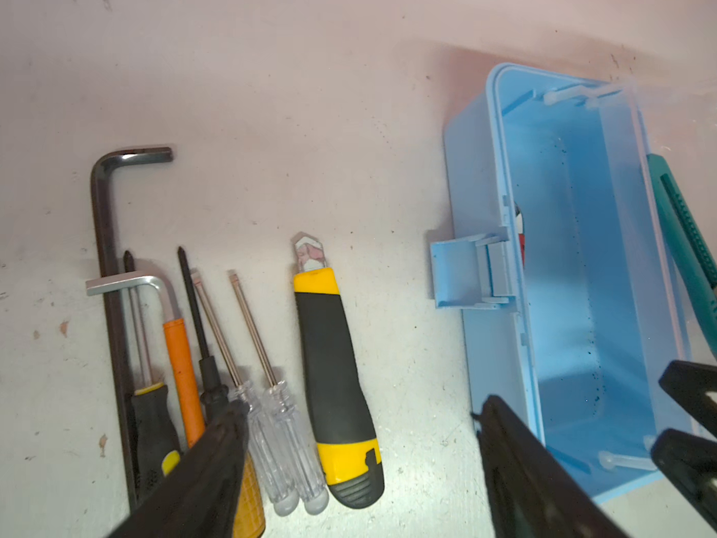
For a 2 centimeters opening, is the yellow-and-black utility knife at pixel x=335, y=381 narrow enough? no
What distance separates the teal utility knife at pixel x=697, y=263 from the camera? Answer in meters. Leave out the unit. 0.252
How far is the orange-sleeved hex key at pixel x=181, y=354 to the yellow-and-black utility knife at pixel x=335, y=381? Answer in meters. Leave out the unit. 0.094
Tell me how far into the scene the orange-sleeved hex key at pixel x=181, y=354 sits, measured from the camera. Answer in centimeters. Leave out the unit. 20.2
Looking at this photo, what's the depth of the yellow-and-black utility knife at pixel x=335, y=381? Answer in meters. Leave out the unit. 0.222
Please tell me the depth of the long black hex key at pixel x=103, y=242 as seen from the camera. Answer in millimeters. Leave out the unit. 200
